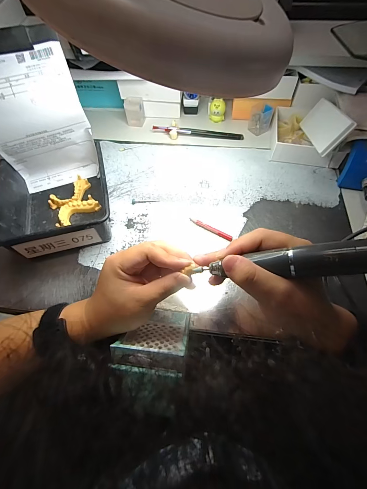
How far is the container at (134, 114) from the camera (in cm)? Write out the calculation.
Edge pixels: (132, 97), (136, 127)
Actual size across the line of sight ≈ 6.7 cm
Size in the image = sqrt((136 - 132)^2 + (127 - 97)^2) = 30 px
Focal length ≈ 250 px
Distance from the camera = focal length * actual size / size in the image = 250 * 6.7 / 30 = 55.8 cm
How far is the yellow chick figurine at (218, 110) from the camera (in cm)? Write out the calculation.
Edge pixels: (216, 98), (216, 123)
Actual size across the line of sight ≈ 5.4 cm
Size in the image = 123 - 98 = 25 px
Distance from the camera = focal length * actual size / size in the image = 250 * 5.4 / 25 = 54.0 cm
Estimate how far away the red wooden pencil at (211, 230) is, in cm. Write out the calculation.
Edge pixels: (189, 219), (232, 240)
Actual size across the line of sight ≈ 7.7 cm
Size in the image = sqrt((232 - 189)^2 + (240 - 219)^2) = 48 px
Distance from the camera = focal length * actual size / size in the image = 250 * 7.7 / 48 = 40.1 cm
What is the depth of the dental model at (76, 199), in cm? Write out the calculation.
Edge pixels: (49, 206), (91, 185)
Actual size across the line of sight ≈ 8.1 cm
Size in the image = sqrt((91 - 49)^2 + (206 - 185)^2) = 47 px
Distance from the camera = focal length * actual size / size in the image = 250 * 8.1 / 47 = 43.1 cm
